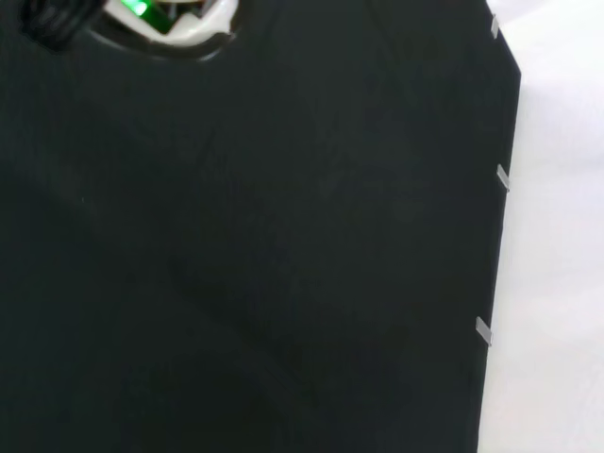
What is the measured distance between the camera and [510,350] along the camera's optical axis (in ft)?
2.407

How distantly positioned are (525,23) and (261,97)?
2.764 feet

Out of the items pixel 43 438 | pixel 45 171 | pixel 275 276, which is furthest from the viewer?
pixel 275 276

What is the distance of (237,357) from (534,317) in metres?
0.471

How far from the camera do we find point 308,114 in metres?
0.532

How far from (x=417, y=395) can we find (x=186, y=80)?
15.41 inches

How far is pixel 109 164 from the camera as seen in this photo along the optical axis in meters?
0.361

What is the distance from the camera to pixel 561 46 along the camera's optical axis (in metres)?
1.026

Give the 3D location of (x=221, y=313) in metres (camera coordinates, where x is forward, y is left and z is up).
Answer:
(0.413, 0.060, -0.062)

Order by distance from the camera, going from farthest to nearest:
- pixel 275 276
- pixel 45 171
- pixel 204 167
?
pixel 275 276 → pixel 204 167 → pixel 45 171

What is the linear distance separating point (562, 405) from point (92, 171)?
57.0 cm

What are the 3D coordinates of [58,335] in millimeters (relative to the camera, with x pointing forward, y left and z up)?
(320, 135, -60)

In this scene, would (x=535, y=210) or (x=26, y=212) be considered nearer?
(x=26, y=212)

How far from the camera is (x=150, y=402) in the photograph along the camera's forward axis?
0.358 meters

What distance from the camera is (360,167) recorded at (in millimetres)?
587

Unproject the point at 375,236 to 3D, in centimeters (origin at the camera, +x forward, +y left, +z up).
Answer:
(58.7, -7.2, -0.9)

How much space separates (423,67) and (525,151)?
0.940 feet

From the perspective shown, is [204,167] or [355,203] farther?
[355,203]

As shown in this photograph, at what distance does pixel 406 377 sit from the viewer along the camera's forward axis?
23.20 inches

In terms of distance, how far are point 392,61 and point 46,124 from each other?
44.2 centimetres

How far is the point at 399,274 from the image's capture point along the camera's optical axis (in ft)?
2.012

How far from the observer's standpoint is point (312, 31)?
558mm

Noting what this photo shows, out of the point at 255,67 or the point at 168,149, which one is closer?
the point at 168,149
